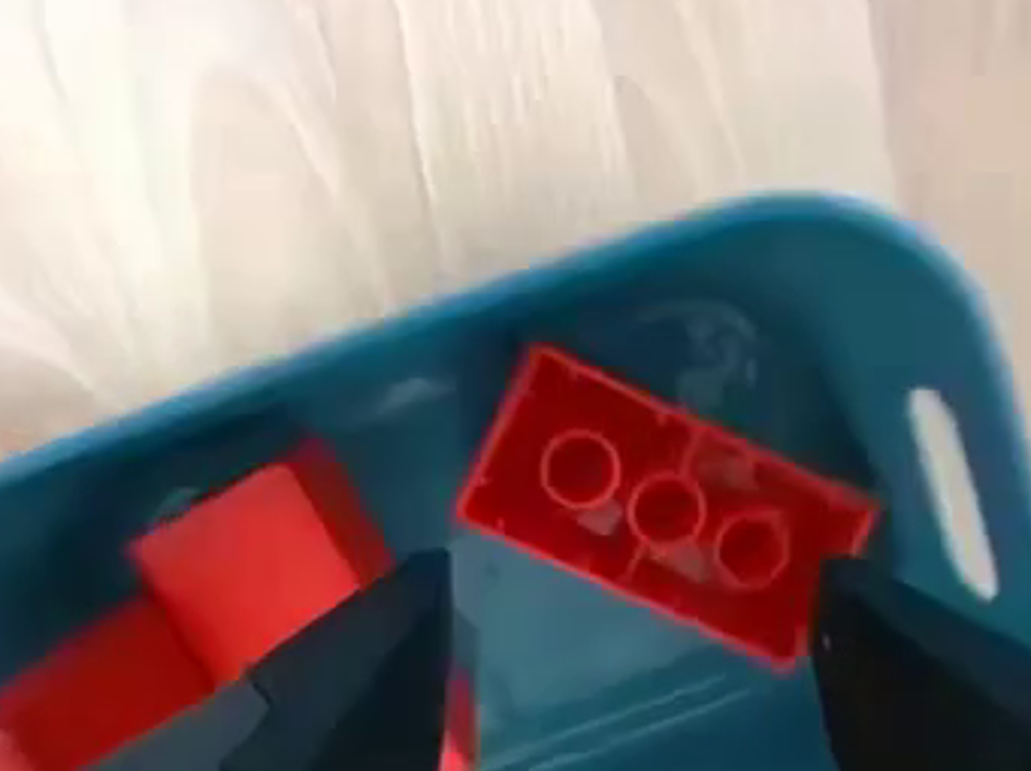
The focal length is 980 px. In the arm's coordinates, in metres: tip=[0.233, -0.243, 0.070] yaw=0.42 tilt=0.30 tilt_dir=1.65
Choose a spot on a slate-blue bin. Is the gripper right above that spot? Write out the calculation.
Slate-blue bin: pixel (775, 306)
Where the gripper would land: (531, 484)
Gap right in the picture: about 0.051 m
Gap up in the picture: about 0.040 m
Picture right, in the arm's axes = (cos(yaw), sin(yaw)) = (cos(0.42), sin(0.42)) = (0.913, 0.408)
Picture up, in the arm's axes = (-sin(yaw), cos(yaw)) = (-0.408, 0.913)
Move = gap right * picture right + gap up * picture up = 0.051 * (0.913, 0.408) + 0.040 * (-0.408, 0.913) = (0.030, 0.057) m
Goal = tip + move = (0.233, -0.243) + (0.030, 0.057) = (0.263, -0.186) m
Length of the move = sqrt(0.030^2 + 0.057^2) = 0.064 m
Lined up (within 0.02 m)? 0.064 >= 0.02, so no
